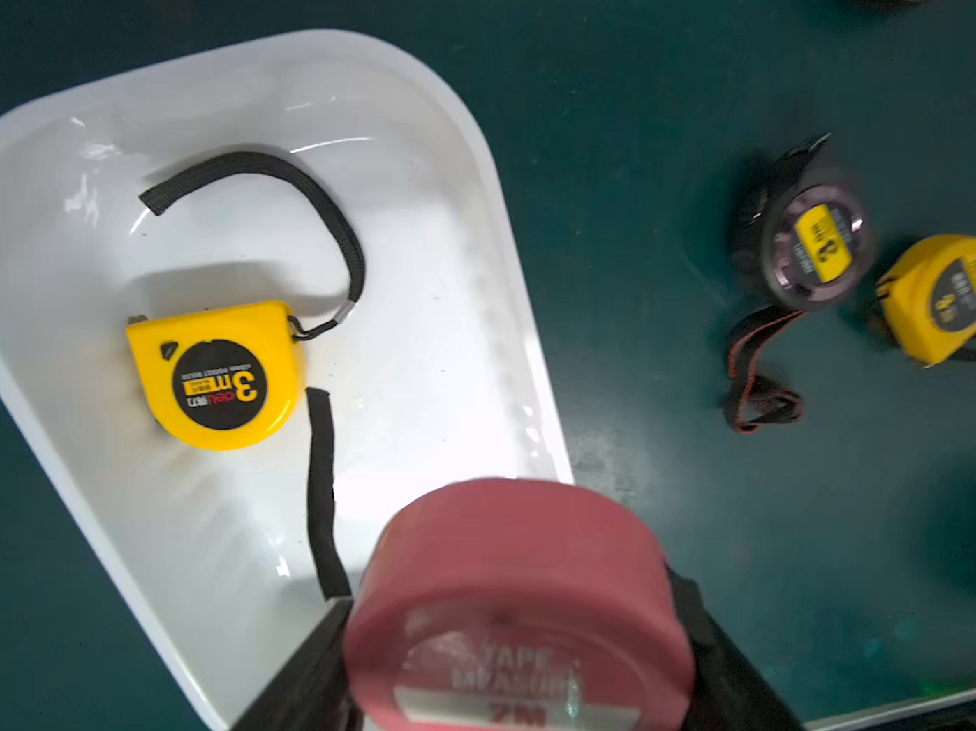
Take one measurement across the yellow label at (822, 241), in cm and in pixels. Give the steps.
Physical size ≈ 3.2 cm
Endpoints: (807, 210), (839, 275)
Size in pixels = √((839 − 807)² + (275 − 210)²) = 72 px
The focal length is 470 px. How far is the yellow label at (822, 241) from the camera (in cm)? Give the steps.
Depth = focal length × physical size / size in pixels = 470 × 3.2 / 72 = 20.9 cm
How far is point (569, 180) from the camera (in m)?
0.217
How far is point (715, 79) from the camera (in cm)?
21.7
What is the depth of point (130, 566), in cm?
16.4
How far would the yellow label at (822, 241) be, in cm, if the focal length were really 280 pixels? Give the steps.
Depth = focal length × physical size / size in pixels = 280 × 3.2 / 72 = 12.4 cm
